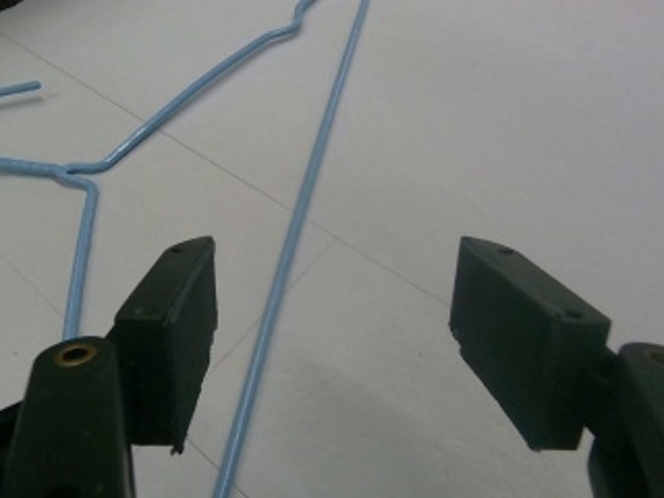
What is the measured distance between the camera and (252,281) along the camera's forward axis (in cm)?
17.4

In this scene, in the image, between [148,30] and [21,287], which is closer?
[21,287]

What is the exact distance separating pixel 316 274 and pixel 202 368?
9.3 cm

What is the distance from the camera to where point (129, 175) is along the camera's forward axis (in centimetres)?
20.3

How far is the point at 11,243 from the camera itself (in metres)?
0.18

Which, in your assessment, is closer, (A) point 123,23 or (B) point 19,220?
(B) point 19,220

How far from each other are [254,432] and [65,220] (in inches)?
4.89

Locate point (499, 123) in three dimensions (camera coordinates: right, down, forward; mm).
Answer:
(82, -62, 230)

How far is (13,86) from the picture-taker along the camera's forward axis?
0.23m

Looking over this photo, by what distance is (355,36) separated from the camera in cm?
27.0

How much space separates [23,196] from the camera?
0.637ft

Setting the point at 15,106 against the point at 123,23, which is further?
the point at 123,23

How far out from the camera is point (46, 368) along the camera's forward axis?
59 millimetres

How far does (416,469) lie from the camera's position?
5.44 inches

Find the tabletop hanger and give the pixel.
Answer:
(291, 237)

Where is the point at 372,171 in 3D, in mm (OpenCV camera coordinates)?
(18, -36, 209)

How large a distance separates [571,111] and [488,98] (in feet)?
0.13

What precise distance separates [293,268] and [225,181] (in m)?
0.06
